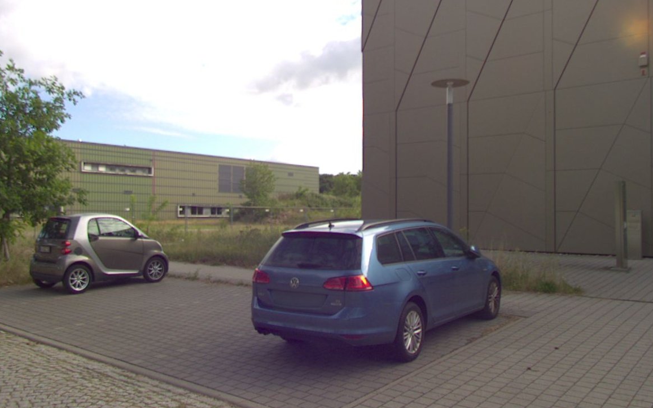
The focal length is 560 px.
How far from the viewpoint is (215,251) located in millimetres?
15976

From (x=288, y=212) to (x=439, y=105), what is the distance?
52.9 meters

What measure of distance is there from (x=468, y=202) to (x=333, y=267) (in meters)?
14.4

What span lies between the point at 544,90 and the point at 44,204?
48.5 ft

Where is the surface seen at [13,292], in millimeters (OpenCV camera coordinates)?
(-6538, 1787, 11261)

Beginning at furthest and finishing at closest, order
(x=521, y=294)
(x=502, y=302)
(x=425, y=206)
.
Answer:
(x=425, y=206) → (x=521, y=294) → (x=502, y=302)

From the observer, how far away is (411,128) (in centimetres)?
2070

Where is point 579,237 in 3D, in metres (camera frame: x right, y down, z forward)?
(7.40, 0.97, 17.29)

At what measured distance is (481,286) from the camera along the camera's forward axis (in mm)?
7803

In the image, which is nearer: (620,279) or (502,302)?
(502,302)

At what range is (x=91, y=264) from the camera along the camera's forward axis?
11.0 m

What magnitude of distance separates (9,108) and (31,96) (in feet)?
2.33

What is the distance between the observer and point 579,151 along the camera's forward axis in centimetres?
1734

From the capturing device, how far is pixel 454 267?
22.8ft

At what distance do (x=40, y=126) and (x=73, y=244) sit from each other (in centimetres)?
445

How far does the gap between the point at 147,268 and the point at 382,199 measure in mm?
11113

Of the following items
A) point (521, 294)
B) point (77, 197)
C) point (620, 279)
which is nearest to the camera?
point (521, 294)

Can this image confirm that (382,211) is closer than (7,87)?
No

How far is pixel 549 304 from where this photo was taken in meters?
9.18

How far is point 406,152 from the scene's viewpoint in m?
20.8

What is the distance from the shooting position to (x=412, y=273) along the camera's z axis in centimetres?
607

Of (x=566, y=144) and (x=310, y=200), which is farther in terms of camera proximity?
(x=310, y=200)

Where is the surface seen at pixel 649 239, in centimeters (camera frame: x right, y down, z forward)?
(878, 95, 1623)
